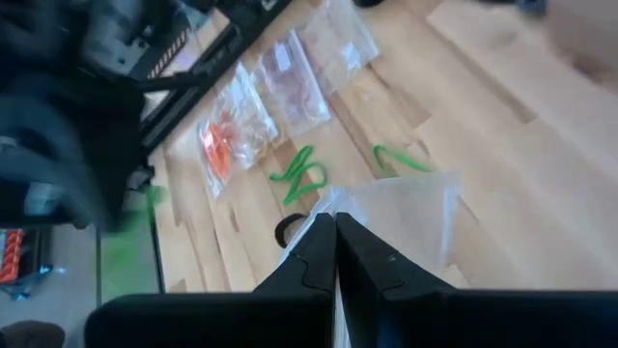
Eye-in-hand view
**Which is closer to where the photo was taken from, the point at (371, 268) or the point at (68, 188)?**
Pretty sure it's the point at (371, 268).

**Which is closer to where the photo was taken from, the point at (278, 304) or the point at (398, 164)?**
Pretty sure it's the point at (278, 304).

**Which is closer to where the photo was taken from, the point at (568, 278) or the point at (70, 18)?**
Pretty sure it's the point at (70, 18).

